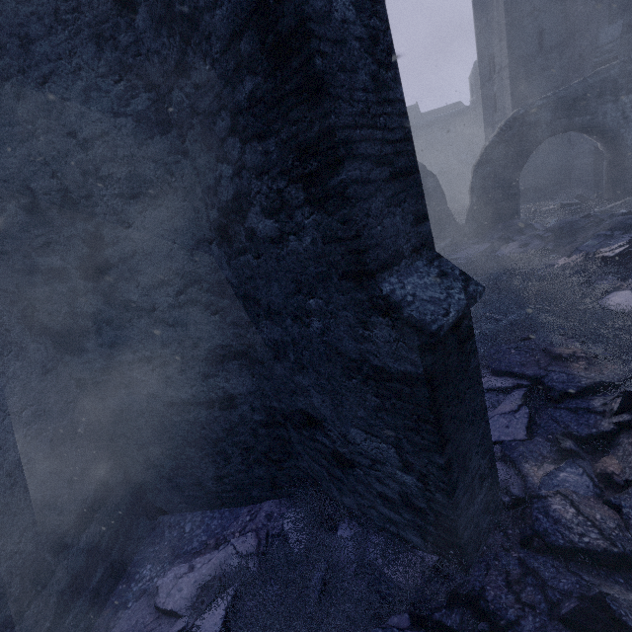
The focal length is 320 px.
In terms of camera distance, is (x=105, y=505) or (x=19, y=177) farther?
(x=105, y=505)

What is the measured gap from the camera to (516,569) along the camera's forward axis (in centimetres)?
196

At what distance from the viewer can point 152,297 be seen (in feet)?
9.08

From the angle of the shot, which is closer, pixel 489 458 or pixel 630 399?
pixel 489 458

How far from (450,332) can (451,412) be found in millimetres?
459

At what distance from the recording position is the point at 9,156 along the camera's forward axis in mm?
2475

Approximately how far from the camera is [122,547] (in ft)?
10.6

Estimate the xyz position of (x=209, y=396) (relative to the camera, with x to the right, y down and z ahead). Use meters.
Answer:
(-1.03, 0.78, 3.07)

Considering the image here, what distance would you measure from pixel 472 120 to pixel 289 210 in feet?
145

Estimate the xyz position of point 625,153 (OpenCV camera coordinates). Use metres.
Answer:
(9.71, -5.10, 9.91)

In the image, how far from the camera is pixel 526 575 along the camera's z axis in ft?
6.22

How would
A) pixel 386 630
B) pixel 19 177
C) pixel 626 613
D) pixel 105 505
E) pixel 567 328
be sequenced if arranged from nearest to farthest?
pixel 626 613 < pixel 386 630 < pixel 19 177 < pixel 105 505 < pixel 567 328

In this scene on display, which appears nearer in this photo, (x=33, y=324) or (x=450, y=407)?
(x=450, y=407)

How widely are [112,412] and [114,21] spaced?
3275mm

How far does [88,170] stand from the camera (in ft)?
8.02

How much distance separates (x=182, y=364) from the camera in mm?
2979

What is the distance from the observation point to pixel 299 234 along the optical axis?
1812mm

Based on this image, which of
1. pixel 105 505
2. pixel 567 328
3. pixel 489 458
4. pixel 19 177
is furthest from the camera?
pixel 567 328

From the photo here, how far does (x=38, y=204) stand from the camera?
8.49ft

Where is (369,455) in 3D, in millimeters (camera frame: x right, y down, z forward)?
(377, 979, 2213)

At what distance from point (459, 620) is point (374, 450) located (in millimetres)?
966

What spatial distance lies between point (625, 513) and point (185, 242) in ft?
11.9

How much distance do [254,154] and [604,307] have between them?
5.87 metres
